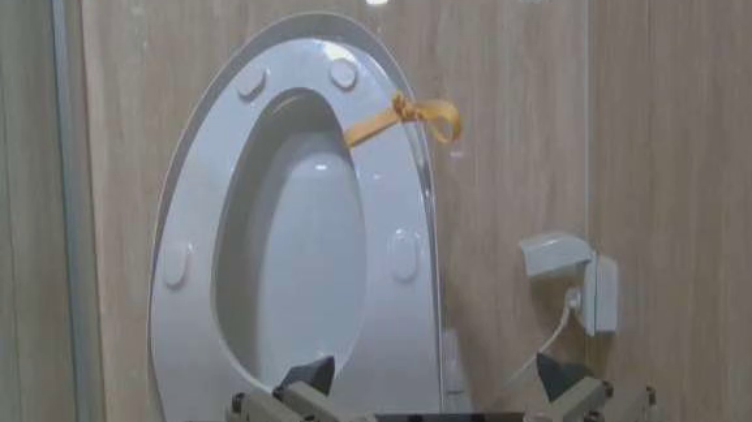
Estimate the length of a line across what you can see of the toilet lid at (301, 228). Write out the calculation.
Real span ≈ 34.1 cm
Edge pixels: (156, 237), (432, 220)
Span in pixels = sqrt((432 - 156)^2 + (237 - 220)^2) = 277 px
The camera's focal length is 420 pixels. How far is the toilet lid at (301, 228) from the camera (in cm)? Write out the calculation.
Depth = focal length * real span / span in pixels = 420 * 34.1 / 277 = 51.7 cm
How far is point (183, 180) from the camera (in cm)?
51.1
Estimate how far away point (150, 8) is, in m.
0.88
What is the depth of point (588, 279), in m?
0.69
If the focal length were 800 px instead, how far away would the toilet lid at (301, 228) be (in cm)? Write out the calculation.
Depth = focal length * real span / span in pixels = 800 * 34.1 / 277 = 98.5 cm
